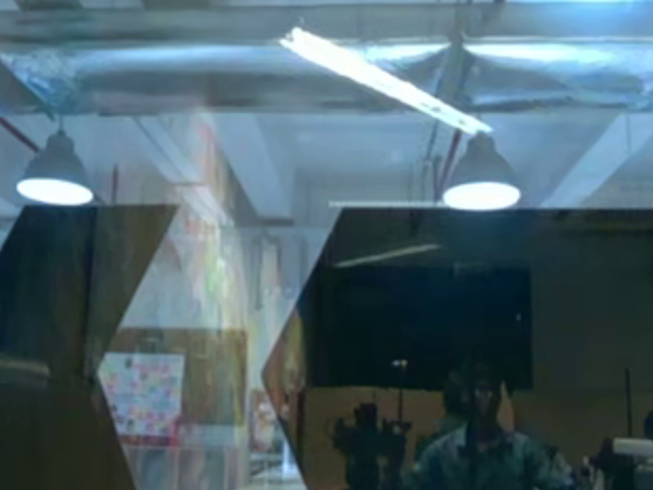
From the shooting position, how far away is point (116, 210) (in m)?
0.88

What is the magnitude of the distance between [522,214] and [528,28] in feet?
0.77

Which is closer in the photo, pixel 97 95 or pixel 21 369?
pixel 21 369

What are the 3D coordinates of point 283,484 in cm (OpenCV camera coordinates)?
(-5.1, 28.5, 79.0)

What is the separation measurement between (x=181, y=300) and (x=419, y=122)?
1.234 feet

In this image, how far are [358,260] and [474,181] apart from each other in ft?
0.58

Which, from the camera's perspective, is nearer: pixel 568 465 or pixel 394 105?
pixel 568 465

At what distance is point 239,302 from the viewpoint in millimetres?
843

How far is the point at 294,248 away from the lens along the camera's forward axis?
2.804 ft

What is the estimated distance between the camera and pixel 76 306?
852 millimetres

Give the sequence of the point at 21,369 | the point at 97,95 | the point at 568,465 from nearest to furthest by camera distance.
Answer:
the point at 568,465, the point at 21,369, the point at 97,95

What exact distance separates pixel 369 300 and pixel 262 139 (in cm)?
24.9

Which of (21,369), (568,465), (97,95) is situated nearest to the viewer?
(568,465)

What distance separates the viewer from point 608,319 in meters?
0.82

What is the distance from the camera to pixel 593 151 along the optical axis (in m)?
0.86

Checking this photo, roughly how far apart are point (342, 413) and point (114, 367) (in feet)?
0.94

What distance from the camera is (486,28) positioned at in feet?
2.89

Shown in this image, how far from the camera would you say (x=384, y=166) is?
871 mm

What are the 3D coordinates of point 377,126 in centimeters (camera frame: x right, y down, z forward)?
(6.5, -14.9, 88.3)

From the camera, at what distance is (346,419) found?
0.80 m

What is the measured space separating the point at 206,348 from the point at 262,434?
0.413 feet

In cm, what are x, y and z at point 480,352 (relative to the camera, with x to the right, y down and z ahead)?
(18.5, 13.1, 81.5)
